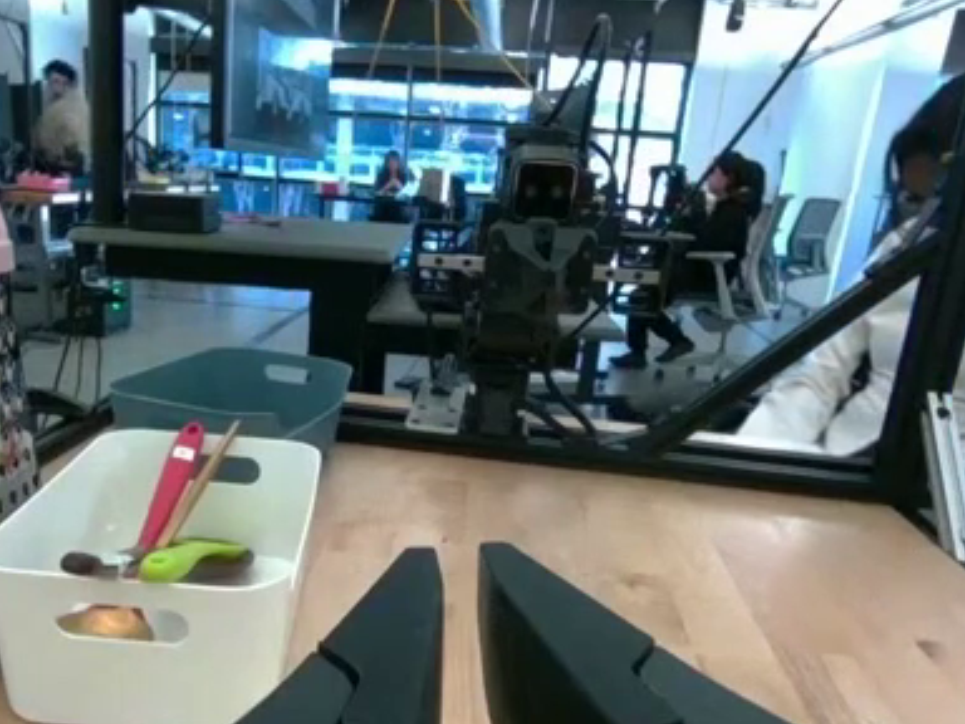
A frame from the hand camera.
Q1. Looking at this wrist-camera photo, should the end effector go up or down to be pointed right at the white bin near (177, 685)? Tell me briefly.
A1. Go down.

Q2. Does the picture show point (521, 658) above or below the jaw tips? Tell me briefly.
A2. Point (521, 658) appears below the jaw tips in the picture.

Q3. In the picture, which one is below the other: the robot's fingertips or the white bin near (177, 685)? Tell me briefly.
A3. In the picture, the white bin near (177, 685) is below the robot's fingertips.

